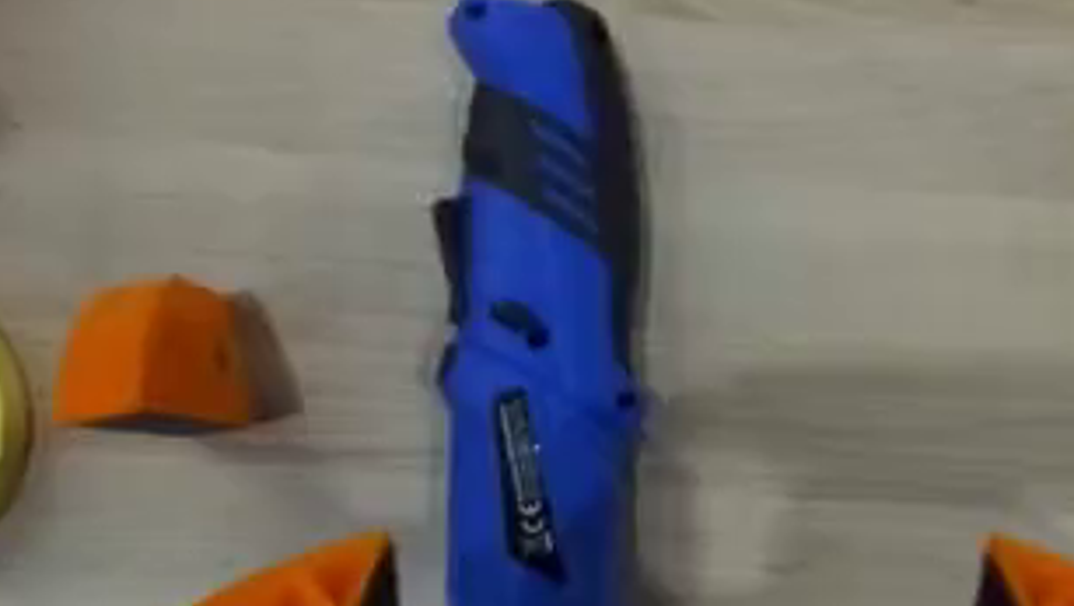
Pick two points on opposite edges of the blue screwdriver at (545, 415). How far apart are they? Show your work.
Physical span ~ 5.2 cm
Edges: (449, 415), (641, 415)
Apparent span = 641 - 449 = 192 px
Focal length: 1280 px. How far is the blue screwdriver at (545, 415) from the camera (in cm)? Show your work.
Depth = focal length * physical span / apparent span = 1280 * 5.2 / 192 = 34.7 cm
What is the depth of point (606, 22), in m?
0.353
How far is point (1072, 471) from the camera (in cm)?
37.8
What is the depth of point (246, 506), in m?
0.375
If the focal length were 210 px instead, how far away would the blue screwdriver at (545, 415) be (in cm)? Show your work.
Depth = focal length * physical span / apparent span = 210 * 5.2 / 192 = 5.7 cm
